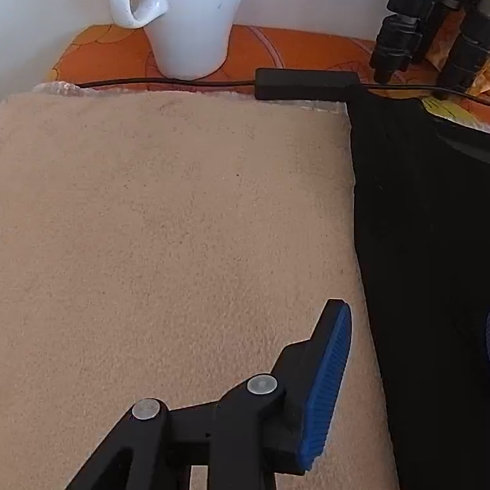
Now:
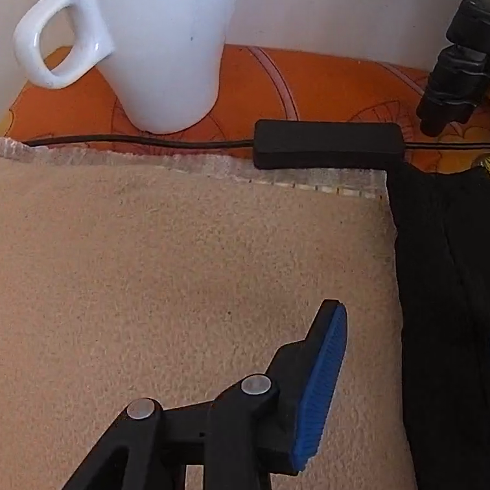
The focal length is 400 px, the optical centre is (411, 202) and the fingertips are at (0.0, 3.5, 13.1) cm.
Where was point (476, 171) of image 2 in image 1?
[413, 101]
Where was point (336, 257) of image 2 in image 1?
[310, 144]
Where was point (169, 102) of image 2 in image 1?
[193, 56]
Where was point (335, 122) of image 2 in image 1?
[311, 69]
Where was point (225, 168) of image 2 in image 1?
[233, 98]
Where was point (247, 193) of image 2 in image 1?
[249, 109]
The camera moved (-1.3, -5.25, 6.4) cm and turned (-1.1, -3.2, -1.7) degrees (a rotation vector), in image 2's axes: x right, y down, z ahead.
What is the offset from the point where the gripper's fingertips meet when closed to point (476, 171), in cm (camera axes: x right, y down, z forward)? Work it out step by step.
In image 1: (413, 101)
Lens distortion: small
Corrected for the turn = (413, 101) rotated by (1.1, 3.2, 1.7) degrees = (439, 93)
Shift in y = 93 - 171 = -78 px
Pixels from centre = 93 - 202 = -109 px
Depth = (focal length × move down - pixels from centre × move ahead) / shift = (400 × (-5.25) - (-109) × 6.4) / (-78) = (-2100 - (-697.6)) / (-78) = -1402.4 / (-78) = 18.0 cm
Right of the camera = (x - centre x) × depth / focal length = (476 - 411) × 18.0 / 400 = 2.9 cm
Down from the camera = (y - centre y) × depth / focal length = (171 - 202) × 18.0 / 400 = -1.4 cm
Offset = (right, down, depth) - fingertips = (2.9, -1.4, 18.0) - (0.0, 3.5, 13.1) = (2.9, -4.9, 4.9) cm
Between the fingers? no
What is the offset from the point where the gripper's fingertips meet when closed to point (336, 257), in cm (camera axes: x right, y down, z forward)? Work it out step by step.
In image 1: (310, 144)
Lens distortion: small
Corrected for the turn = (310, 144) rotated by (1.1, 3.2, 1.7) degrees = (335, 134)
Shift in y = 134 - 257 = -123 px
Pixels from centre = 134 - 202 = -68 px
Depth = (focal length × move down - pixels from centre × move ahead) / shift = (400 × (-5.25) - (-68) × 6.4) / (-123) = (-2100 - (-435.2)) / (-123) = -1664.8 / (-123) = 13.5 cm
Right of the camera = (x - centre x) × depth / focal length = (336 - 411) × 13.5 / 400 = -2.5 cm
Down from the camera = (y - centre y) × depth / focal length = (257 - 202) × 13.5 / 400 = 1.9 cm
Offset = (right, down, depth) - fingertips = (-2.5, 1.9, 13.5) - (0.0, 3.5, 13.1) = (-2.5, -1.6, 0.4) cm
Between the fingers? maybe
